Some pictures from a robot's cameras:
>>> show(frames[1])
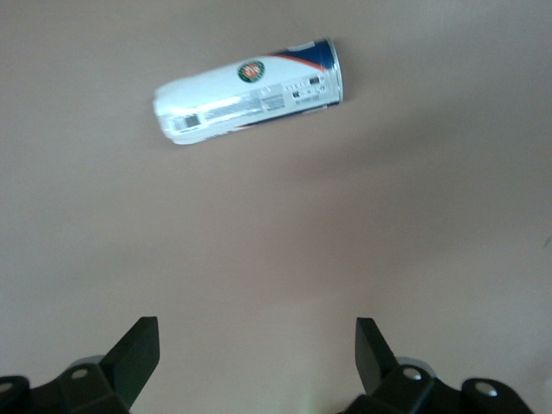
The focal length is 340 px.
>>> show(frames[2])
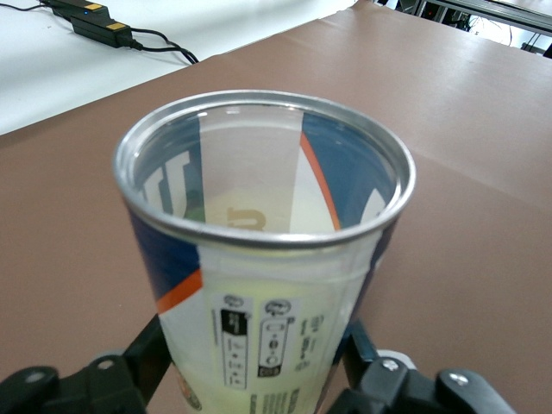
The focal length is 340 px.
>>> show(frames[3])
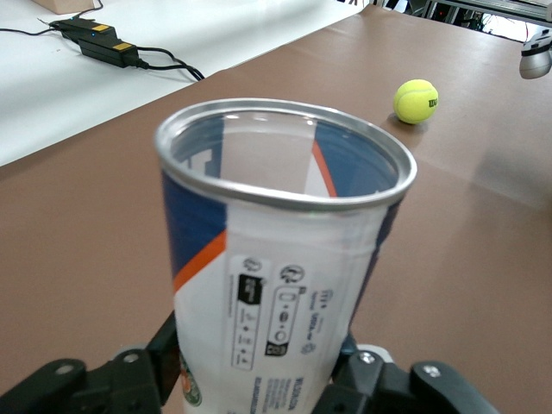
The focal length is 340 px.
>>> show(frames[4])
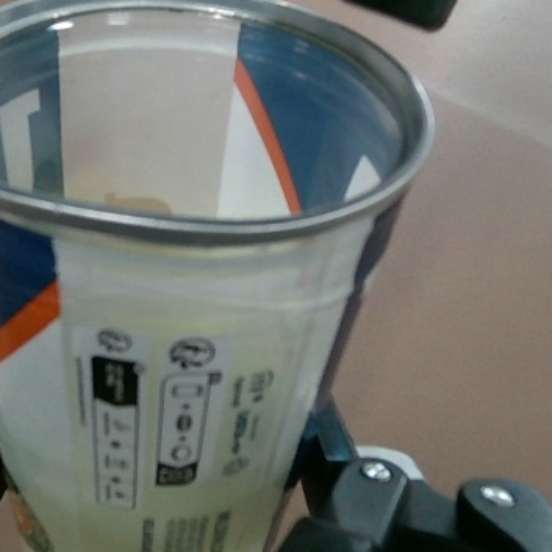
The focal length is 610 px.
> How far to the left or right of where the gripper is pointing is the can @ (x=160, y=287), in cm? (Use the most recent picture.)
I'd say 0.6 cm to the right.
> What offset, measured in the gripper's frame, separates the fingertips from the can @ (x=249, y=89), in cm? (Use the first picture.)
Go 2.1 cm to the left, 17.4 cm up and 21.0 cm forward.
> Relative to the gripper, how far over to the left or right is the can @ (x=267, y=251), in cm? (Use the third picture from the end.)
Something like 0.8 cm to the right.
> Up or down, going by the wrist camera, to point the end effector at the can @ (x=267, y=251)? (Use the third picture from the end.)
I'd say up.
